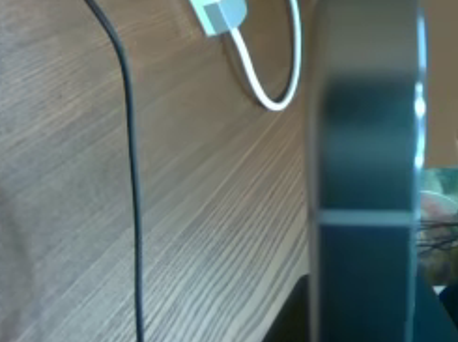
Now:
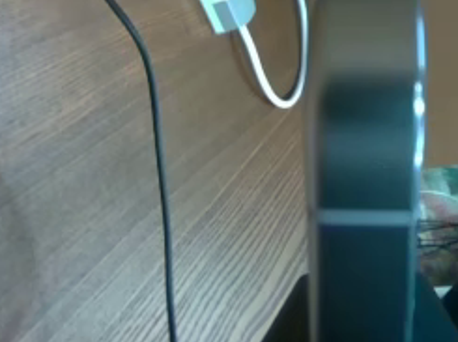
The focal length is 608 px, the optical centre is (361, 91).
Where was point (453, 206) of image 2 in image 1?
[446, 206]
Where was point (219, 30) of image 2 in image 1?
[210, 33]
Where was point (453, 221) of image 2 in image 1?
[446, 221]
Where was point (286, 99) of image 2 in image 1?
[278, 102]
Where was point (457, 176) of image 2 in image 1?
[450, 176]
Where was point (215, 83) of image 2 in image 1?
[206, 86]
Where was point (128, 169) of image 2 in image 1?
[117, 174]
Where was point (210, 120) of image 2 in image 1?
[201, 124]
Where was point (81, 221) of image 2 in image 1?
[69, 228]
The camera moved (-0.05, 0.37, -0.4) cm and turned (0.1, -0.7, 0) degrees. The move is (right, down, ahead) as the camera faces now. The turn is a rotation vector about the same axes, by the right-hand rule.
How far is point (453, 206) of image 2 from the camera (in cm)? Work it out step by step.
Same point in image 1: (446, 206)
Lens distortion: small
Without the rotation = (446, 206) rotated by (-0.1, 0.7, 0) degrees = (454, 207)
Disparity in x = 454 - 453 = 1 px, too small to triangulate
Estimated depth ~ 249.8 cm
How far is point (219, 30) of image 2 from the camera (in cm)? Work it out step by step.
Same point in image 1: (210, 33)
Lens distortion: small
Without the rotation = (210, 33) rotated by (-0.1, 0.7, 0) degrees = (218, 34)
Disparity in y = 34 - 30 = 4 px, too small to triangulate
Estimated depth ~ 53.7 cm
